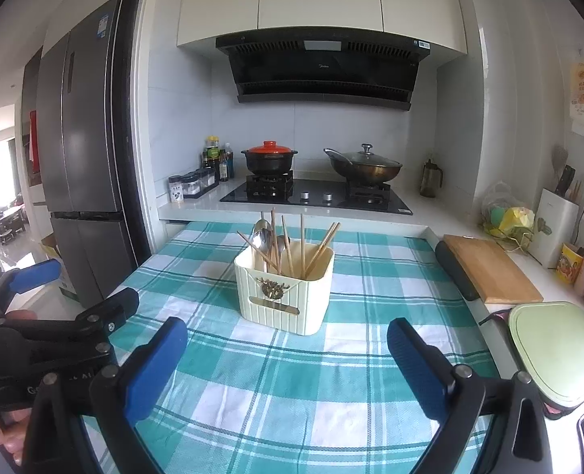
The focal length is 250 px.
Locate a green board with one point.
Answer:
(558, 351)

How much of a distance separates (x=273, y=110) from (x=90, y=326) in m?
1.357

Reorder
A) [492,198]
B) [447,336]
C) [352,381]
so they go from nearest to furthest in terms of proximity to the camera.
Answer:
[352,381]
[447,336]
[492,198]

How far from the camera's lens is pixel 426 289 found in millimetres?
544

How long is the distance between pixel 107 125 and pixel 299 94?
0.895m

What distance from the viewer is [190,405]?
283 mm

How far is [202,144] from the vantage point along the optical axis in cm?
122.0

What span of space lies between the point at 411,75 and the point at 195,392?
1.355 m

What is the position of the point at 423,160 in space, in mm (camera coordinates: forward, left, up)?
(1197, -735, 429)

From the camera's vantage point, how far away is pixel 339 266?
2.113ft

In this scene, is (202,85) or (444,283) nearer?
(444,283)

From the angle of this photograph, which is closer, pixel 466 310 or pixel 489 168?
pixel 466 310

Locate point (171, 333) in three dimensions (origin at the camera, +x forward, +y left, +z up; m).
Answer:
(0.096, 0.054, -0.043)

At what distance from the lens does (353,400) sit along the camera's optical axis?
30.4 cm

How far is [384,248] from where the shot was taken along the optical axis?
73.8cm

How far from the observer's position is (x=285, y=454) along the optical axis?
227 mm

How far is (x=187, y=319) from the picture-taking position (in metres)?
0.453

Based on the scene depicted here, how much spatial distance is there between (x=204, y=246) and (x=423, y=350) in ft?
2.398
